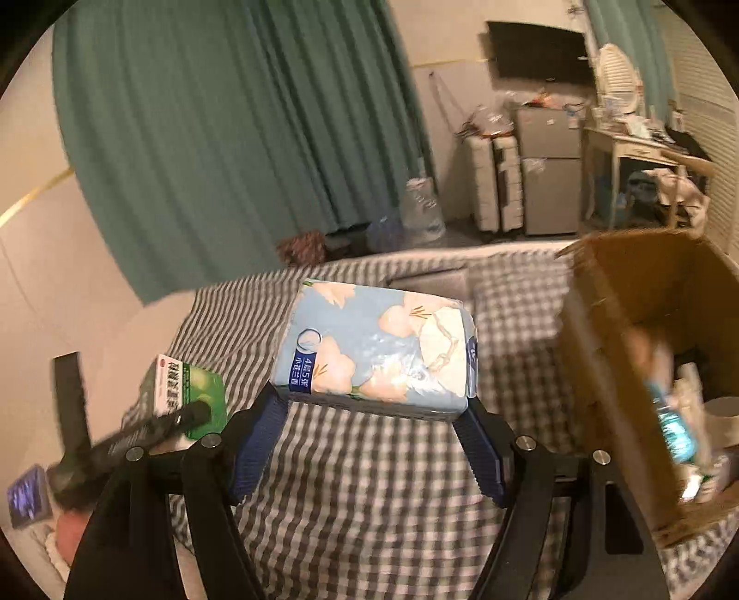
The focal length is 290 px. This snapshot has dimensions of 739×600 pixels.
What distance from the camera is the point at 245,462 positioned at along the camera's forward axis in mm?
66

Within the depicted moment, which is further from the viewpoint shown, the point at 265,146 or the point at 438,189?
the point at 438,189

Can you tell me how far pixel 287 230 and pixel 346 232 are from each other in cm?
49.6

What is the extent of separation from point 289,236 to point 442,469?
175.3cm

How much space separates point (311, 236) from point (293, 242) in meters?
0.142

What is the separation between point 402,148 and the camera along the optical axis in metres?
1.730

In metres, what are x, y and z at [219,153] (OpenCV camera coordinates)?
(-0.705, -0.736, 1.061)

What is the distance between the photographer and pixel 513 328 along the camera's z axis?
1.070ft

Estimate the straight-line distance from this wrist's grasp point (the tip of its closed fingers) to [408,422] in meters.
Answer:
0.179

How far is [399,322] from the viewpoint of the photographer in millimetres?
101

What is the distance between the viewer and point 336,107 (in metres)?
1.588

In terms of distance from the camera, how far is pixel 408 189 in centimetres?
142.2

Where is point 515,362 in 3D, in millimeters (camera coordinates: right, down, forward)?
(169, 61, 296)

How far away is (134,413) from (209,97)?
1387mm

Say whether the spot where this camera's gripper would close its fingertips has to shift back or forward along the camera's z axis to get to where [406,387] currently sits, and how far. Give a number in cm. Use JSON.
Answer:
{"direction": "back", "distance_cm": 4.0}

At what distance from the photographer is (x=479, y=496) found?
7.92 inches

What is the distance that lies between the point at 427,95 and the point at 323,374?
1.944 meters

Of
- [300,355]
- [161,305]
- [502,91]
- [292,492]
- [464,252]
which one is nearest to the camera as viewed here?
[300,355]

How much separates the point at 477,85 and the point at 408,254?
162.7 centimetres

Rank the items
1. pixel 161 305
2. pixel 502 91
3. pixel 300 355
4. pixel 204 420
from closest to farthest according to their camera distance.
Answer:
pixel 300 355 → pixel 204 420 → pixel 161 305 → pixel 502 91

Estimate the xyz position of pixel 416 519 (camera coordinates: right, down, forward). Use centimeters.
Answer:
(4.3, 18.8, 20.3)

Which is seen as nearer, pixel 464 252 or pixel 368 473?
pixel 368 473

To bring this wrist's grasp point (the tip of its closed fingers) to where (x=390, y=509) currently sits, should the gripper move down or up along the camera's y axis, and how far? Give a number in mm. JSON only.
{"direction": "down", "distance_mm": 149}

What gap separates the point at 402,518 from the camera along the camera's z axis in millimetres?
207

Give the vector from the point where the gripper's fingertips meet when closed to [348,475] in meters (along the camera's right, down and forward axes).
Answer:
(-0.022, 0.133, 0.126)

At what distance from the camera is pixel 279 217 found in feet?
5.397

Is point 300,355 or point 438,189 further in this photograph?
point 438,189
